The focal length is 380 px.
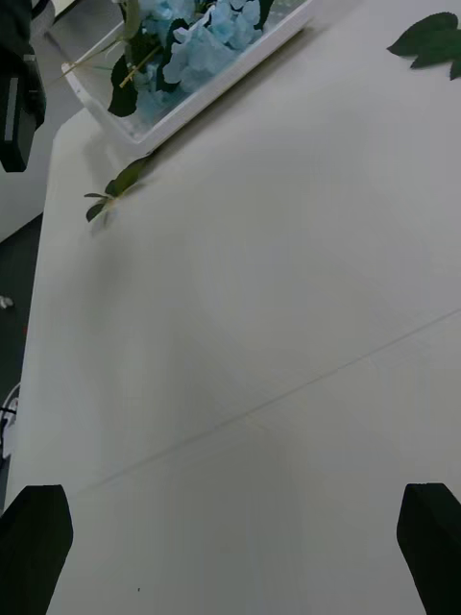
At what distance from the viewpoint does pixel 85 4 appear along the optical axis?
1.690m

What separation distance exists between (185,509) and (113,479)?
0.077 meters

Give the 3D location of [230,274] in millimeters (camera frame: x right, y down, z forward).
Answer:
(5, -34, 368)

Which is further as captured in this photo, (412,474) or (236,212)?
(236,212)

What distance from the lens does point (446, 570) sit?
0.076 metres

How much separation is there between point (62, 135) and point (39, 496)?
0.954 metres

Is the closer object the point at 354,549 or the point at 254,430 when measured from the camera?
the point at 354,549

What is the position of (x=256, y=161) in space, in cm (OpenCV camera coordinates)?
(3.7, -17.4, 44.6)

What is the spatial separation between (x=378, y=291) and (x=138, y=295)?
25.1 cm

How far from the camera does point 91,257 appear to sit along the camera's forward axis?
0.514 meters

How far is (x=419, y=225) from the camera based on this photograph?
0.297 meters

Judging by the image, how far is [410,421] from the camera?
0.229m

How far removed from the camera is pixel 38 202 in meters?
2.457

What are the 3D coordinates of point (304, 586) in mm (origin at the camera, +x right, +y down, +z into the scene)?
(45, 157, 211)

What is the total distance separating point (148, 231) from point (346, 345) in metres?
0.304

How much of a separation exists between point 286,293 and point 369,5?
0.468m

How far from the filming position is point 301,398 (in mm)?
270

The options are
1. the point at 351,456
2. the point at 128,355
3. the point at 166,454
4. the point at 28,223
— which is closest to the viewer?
the point at 351,456

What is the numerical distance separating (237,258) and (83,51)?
6.471 ft

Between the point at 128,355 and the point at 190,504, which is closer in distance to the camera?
the point at 190,504

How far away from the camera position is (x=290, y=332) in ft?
0.990

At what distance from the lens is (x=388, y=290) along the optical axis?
0.921 ft

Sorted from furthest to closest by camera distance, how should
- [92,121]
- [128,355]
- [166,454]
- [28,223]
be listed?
[28,223] → [92,121] → [128,355] → [166,454]
